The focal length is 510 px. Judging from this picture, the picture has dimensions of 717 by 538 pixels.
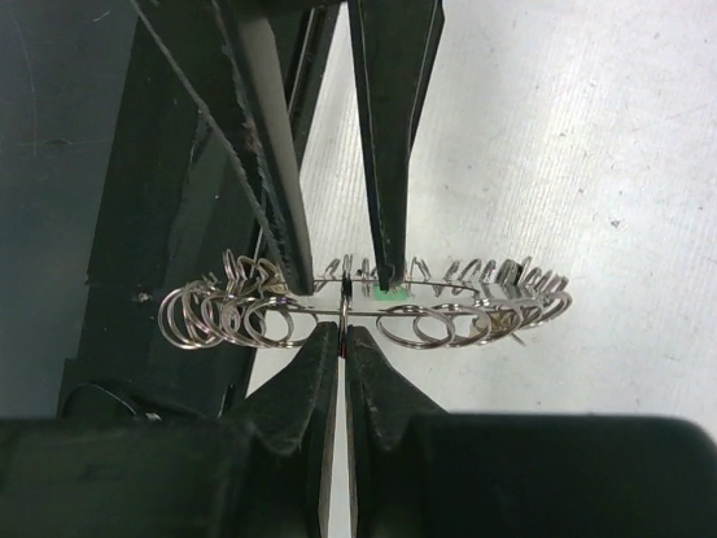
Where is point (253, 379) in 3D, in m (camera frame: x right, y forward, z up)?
(-0.081, 0.393, -0.085)

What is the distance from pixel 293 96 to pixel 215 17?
11.86 inches

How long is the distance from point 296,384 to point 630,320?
12.27 inches

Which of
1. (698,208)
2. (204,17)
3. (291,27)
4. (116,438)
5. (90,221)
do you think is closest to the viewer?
(116,438)

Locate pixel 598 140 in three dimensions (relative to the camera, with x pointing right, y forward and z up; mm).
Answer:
(160, 341, 85)

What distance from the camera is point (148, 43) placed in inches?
15.60

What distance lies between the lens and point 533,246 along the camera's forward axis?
351 millimetres

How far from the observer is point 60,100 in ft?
1.357

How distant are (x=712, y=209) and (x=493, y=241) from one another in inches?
5.47

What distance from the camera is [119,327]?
0.411m

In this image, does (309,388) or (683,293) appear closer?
(309,388)

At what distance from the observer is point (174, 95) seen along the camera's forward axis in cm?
39.4

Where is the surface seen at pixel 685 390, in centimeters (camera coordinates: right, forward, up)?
(21.6, 33.7, -8.1)

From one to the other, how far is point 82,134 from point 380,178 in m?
0.391

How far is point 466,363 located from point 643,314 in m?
0.122

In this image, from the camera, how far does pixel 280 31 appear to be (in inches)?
14.89

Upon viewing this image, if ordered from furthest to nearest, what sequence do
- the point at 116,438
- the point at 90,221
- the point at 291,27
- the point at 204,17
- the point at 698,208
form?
the point at 90,221
the point at 291,27
the point at 698,208
the point at 204,17
the point at 116,438

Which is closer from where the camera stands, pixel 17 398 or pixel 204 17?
pixel 204 17

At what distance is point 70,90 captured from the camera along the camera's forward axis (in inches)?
16.20

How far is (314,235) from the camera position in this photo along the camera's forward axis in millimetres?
380

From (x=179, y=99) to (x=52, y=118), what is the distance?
0.384 feet

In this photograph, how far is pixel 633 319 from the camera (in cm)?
34.1

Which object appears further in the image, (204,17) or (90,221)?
(90,221)
